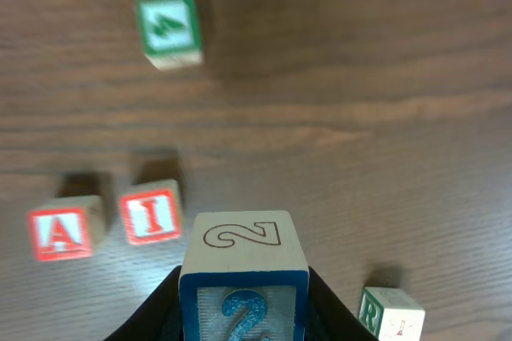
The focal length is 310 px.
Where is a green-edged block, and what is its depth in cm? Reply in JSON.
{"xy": [167, 17], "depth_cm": 16.3}
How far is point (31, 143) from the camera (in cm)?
19.3
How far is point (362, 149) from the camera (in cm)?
21.8
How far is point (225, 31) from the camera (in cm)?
19.6
